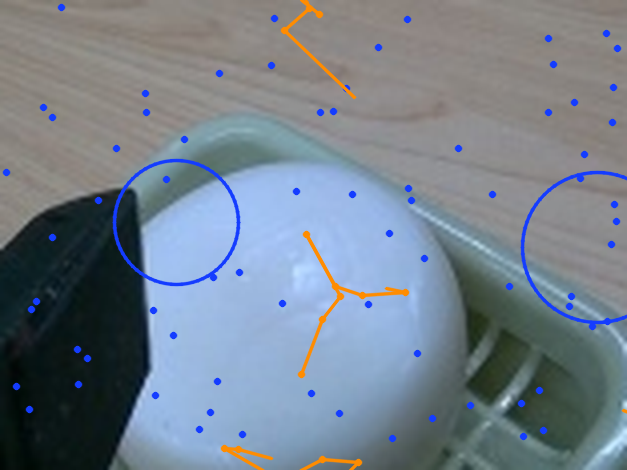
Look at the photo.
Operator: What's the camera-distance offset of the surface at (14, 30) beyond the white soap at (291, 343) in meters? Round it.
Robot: It's 0.16 meters deeper.
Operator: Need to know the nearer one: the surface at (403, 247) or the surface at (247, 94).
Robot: Going with the surface at (403, 247).
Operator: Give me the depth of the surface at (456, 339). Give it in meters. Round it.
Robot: Roughly 0.15 meters.
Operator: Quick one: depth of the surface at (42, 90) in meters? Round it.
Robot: Somewhere near 0.28 meters.
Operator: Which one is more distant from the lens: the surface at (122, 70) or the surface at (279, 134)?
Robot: Farther: the surface at (122, 70)
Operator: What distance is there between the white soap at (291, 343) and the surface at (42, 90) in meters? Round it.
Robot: I get 0.17 meters.
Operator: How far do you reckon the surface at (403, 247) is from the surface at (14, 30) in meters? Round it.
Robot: About 0.20 meters.
